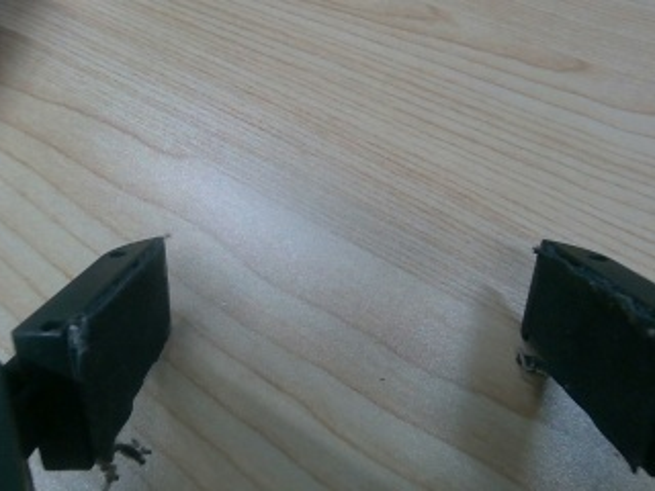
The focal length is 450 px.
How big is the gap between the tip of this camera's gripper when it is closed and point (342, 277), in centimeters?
0.5

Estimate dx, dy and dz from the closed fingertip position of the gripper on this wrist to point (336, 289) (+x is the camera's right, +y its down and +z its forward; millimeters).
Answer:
(0, 4, -6)

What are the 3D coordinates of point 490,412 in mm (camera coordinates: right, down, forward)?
(34, 35, 95)

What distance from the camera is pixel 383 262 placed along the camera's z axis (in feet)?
0.36

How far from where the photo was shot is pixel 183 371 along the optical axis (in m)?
0.10

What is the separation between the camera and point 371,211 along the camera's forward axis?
117 mm

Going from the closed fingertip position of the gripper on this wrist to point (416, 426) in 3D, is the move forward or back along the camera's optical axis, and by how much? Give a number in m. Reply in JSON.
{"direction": "back", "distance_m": 0.019}

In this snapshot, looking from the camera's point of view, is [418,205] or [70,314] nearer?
[70,314]

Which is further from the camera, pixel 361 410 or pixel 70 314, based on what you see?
pixel 361 410

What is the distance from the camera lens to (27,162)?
4.71 inches

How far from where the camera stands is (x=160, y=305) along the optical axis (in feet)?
0.29

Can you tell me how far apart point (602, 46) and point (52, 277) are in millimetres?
180

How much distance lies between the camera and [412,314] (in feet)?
0.34

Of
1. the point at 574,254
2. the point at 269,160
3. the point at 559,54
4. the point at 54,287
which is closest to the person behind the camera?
the point at 574,254

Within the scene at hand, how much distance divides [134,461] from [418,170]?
98 millimetres

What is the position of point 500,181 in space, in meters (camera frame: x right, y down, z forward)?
(0.047, -0.018, 0.124)

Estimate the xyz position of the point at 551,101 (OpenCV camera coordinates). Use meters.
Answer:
(0.068, -0.044, 0.139)

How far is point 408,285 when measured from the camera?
108 millimetres

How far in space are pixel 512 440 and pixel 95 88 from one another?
0.482 feet

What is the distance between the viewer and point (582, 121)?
135 mm

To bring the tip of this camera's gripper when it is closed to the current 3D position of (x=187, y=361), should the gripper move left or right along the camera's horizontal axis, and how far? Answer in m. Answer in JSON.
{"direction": "left", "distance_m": 0.033}

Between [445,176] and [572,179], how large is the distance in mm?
35

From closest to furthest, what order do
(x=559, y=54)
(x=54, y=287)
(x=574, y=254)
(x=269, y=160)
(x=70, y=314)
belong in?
(x=70, y=314), (x=574, y=254), (x=54, y=287), (x=269, y=160), (x=559, y=54)

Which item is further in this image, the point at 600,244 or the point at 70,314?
the point at 600,244

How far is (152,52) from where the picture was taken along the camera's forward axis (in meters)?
0.14

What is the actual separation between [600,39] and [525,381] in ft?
0.40
